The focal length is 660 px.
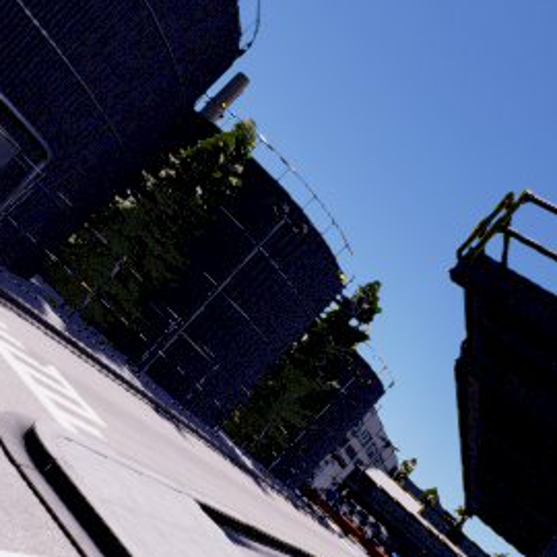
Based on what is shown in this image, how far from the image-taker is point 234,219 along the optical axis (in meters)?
35.5

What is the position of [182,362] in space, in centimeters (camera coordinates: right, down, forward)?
(-539, 466, 3532)

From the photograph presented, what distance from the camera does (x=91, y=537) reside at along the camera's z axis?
244 inches

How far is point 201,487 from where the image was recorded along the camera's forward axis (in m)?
15.8

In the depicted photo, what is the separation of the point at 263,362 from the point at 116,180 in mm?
17480

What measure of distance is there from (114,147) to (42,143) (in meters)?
3.77

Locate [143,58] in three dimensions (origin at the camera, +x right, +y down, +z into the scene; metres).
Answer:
(-4.54, -7.01, 21.99)

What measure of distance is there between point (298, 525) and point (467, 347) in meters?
23.2

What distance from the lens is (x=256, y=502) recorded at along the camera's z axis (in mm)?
24179

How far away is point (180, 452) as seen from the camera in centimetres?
1855

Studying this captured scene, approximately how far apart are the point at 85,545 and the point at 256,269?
30.5 meters

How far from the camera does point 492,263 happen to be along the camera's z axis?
812 cm

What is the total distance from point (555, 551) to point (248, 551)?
7.90 meters

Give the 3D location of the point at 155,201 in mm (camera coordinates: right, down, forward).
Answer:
(-5261, -3101, 27538)

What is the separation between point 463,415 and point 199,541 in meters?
6.33

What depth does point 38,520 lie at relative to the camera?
5.66 metres

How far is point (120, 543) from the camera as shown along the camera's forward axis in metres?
6.12

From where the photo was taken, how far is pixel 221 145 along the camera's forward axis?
2898 centimetres
